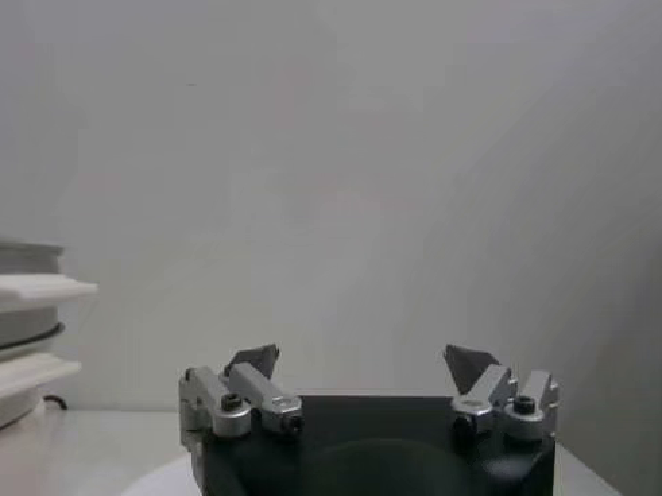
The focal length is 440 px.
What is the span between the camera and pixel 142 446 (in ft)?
1.618

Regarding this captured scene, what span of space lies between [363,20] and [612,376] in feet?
2.058

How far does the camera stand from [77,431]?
0.529 metres

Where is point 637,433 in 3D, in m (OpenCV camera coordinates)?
(0.449, 0.271, 0.629)

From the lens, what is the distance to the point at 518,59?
2.034ft

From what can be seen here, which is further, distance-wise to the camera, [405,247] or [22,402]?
[405,247]

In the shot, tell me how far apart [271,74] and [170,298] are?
34.7 centimetres

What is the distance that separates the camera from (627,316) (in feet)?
2.064

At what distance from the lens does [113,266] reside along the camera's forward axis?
630 mm

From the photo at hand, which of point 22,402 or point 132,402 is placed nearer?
point 22,402

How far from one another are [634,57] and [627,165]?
0.506 ft

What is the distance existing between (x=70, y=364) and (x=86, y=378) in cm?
35.0

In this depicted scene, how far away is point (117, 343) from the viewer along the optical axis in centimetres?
62.9

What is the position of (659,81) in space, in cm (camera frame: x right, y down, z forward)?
(47.4, -24.0, 61.9)

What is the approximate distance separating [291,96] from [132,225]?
290 millimetres

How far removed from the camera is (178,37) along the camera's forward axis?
628 mm

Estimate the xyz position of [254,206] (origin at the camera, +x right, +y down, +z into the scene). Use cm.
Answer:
(-10.8, -5.8, 62.7)

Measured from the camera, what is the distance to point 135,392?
0.628m

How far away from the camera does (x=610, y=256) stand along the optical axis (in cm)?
62.7

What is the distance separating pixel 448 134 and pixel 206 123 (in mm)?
342
